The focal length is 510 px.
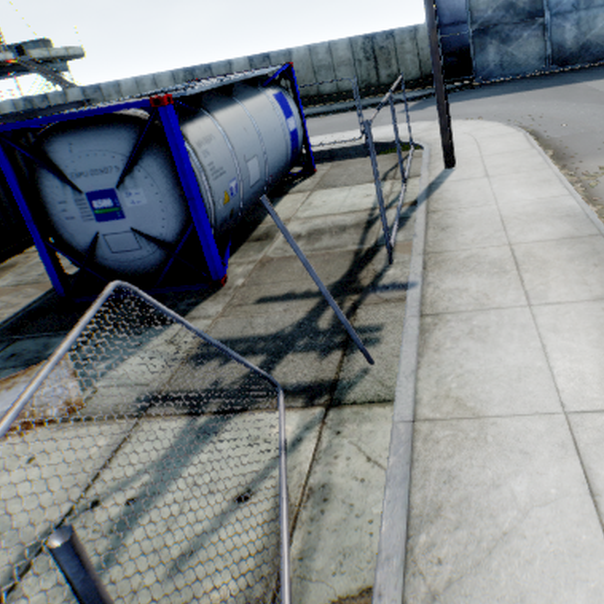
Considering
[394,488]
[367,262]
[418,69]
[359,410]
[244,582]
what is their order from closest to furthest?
[244,582]
[394,488]
[359,410]
[367,262]
[418,69]

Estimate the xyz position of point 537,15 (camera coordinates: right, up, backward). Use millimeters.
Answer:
(12448, 15197, -23801)

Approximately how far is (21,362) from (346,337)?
460cm

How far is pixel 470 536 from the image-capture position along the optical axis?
365 centimetres

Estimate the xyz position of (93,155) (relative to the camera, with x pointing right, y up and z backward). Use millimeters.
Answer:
(-3081, 2252, -7960)

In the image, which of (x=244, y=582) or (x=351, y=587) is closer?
(x=351, y=587)

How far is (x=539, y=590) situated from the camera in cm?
322

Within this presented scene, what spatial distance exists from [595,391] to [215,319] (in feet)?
16.3

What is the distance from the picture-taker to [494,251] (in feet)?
24.0

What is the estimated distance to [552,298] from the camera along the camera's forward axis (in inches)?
230

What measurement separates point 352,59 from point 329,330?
25.4 meters

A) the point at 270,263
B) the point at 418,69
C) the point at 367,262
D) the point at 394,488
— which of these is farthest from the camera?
the point at 418,69

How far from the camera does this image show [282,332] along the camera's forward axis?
22.2 ft

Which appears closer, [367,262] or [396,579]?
[396,579]

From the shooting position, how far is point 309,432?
5001mm

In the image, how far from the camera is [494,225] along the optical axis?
8.13 m

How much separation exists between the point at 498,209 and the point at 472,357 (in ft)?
14.6

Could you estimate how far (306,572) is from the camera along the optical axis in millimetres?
3808

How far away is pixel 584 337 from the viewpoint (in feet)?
16.7

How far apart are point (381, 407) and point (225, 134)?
6138 mm

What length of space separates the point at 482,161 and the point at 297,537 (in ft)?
33.2

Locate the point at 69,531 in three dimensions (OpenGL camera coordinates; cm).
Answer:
(-61, -60, -159)

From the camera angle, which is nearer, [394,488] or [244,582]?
[244,582]
